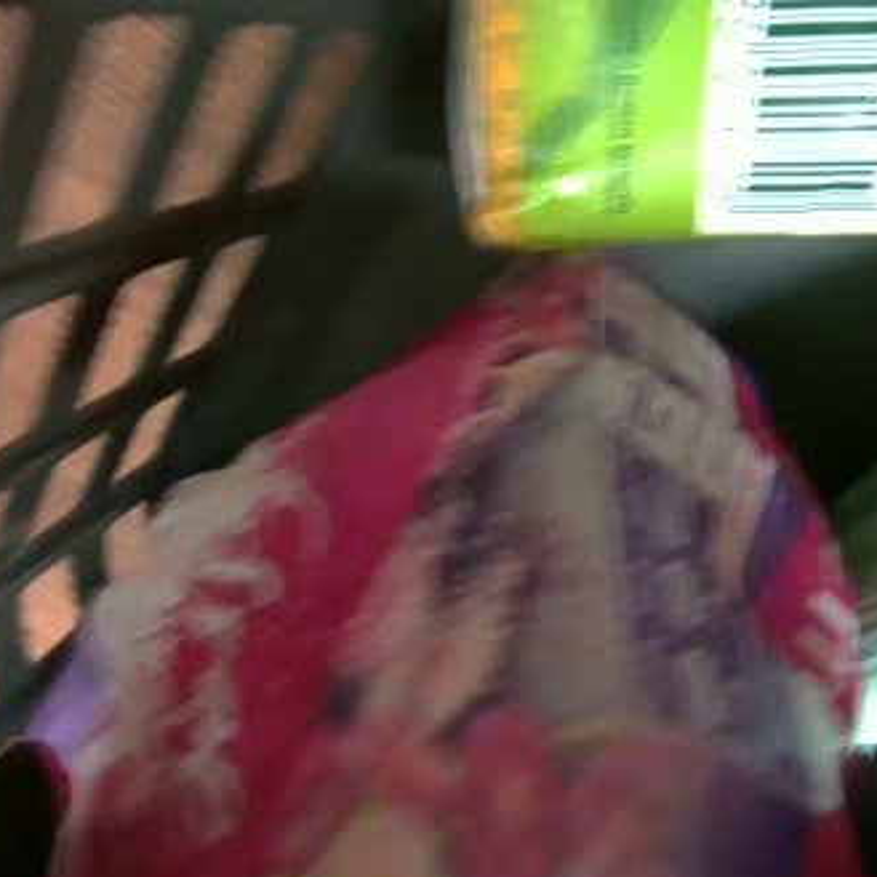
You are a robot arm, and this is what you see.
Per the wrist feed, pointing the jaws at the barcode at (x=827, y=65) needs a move up.
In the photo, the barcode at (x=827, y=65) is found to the right of the gripper.
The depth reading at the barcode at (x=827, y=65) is 8.2 centimeters.
